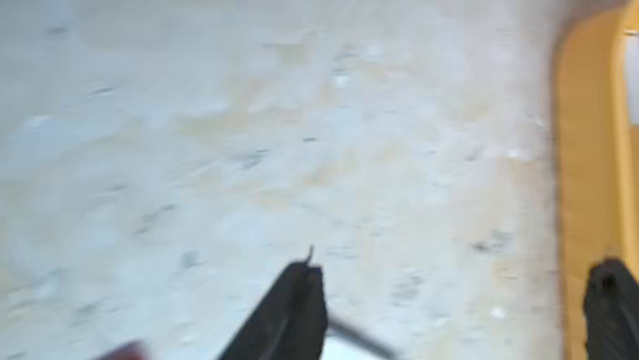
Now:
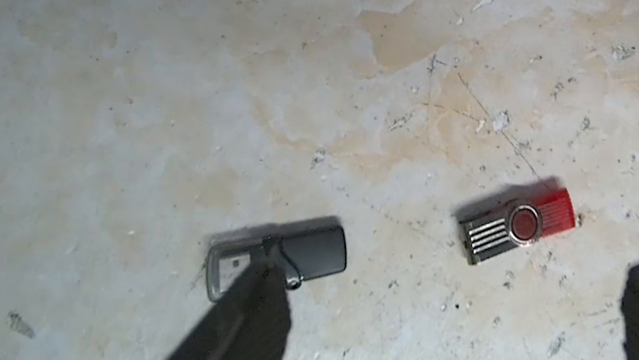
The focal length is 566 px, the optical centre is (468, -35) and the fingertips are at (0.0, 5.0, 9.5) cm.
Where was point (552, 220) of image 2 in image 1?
out of view
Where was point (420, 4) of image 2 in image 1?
out of view
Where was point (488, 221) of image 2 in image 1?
out of view
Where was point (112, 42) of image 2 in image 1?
out of view
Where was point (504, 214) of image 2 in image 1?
out of view
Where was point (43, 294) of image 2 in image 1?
out of view
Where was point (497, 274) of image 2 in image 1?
out of view
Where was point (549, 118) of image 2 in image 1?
[131, 264]
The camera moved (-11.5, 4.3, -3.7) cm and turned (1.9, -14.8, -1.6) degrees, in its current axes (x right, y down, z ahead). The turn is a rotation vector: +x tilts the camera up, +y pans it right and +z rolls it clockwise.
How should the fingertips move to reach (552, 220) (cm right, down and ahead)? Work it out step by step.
Same point in image 1: out of view, so can't triangulate
Depth by eye ≈ 26.3 cm
Right of the camera ≈ 3.9 cm
Down from the camera ≈ 11.1 cm
From the fingertips = (right, down, depth) − fingertips = (3.9, 11.1, 26.3) − (0.0, 5.0, 9.5) = (3.9, 6.1, 16.8) cm
Between the fingers? no
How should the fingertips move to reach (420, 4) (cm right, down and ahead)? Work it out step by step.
Same point in image 1: out of view, so can't triangulate
Depth by eye ≈ 27.4 cm
Right of the camera = (x − centre x) × depth / focal length = (420 − 468) × 27.4 / 566 = -2.3 cm
Down from the camera = (y − centre y) × depth / focal length = (4 − (-35)) × 27.4 / 566 = 1.9 cm
From the fingertips = (right, down, depth) − fingertips = (-2.3, 1.9, 27.4) − (0.0, 5.0, 9.5) = (-2.3, -3.1, 17.9) cm
Between the fingers? no
